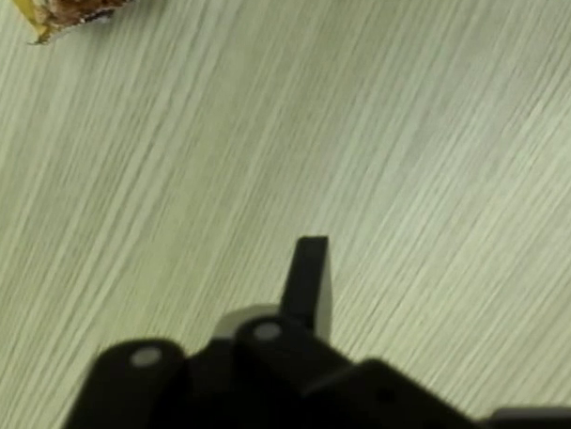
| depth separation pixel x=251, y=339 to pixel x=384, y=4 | 15.6 cm |
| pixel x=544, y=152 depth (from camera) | 27.6 cm |
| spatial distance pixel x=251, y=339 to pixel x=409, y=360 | 23.5 cm |
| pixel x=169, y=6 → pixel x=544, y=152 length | 16.8 cm |
